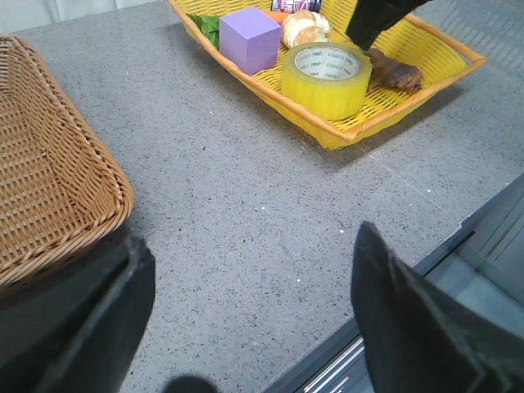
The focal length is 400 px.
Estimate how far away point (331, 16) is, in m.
0.676
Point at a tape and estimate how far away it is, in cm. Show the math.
Location: (337, 83)
Edges: (284, 68), (366, 90)
Span in the image = sqrt((366 - 284)**2 + (90 - 68)**2) = 85 px
Physical span ~ 10.3 cm
Depth = focal length * physical span / span in the image = 400 * 10.3 / 85 = 48.5 cm
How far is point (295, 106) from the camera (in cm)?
42.3
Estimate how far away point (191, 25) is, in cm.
52.0
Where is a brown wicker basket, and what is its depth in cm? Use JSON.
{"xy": [66, 192], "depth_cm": 38.5}
